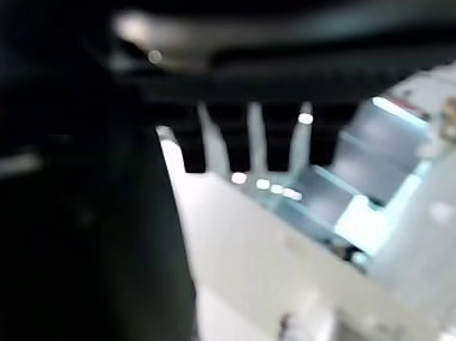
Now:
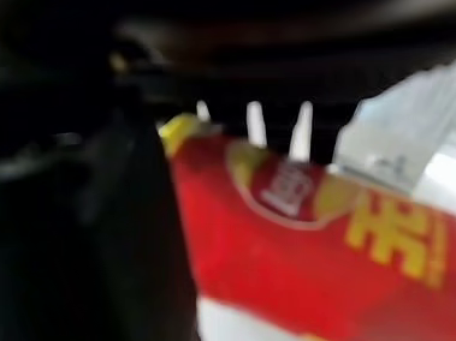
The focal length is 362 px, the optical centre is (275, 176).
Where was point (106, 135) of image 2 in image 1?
on the gripper
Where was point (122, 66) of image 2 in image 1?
on the gripper
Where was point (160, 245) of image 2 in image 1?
on the gripper
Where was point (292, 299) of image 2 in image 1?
out of view
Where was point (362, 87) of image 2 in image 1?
on the gripper
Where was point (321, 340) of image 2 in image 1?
out of view
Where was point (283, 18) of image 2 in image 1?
on the gripper
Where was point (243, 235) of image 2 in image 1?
out of view
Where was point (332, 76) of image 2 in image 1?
on the gripper
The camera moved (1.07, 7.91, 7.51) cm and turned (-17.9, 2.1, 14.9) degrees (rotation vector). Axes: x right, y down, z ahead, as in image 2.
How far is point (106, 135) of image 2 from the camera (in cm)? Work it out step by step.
In image 1: it moves with the camera, so can't triangulate
Depth ≈ 5.6 cm
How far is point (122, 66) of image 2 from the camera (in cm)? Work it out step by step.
In image 1: it moves with the camera, so can't triangulate
Depth ≈ 6.1 cm
